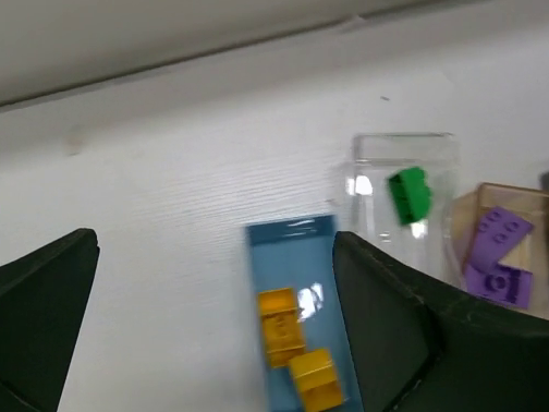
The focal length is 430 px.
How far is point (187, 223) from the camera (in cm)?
41.2
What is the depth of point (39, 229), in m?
0.42
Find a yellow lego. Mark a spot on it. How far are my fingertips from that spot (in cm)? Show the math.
Where the fingertips would meet: pixel (212, 239), depth ~ 14.9 cm
Yellow lego: pixel (313, 370), depth ~ 32.9 cm
Forward = object depth - fingertip depth = 32.9 - 14.9 = 18.0 cm
Right of the fingertips ~ 7.1 cm
Down from the fingertips ~ 12.1 cm
Total distance = sqrt(forward**2 + right**2 + down**2) = sqrt(18.0**2 + 7.1**2 + 12.1**2) = 22.8 cm
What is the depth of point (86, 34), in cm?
38.0
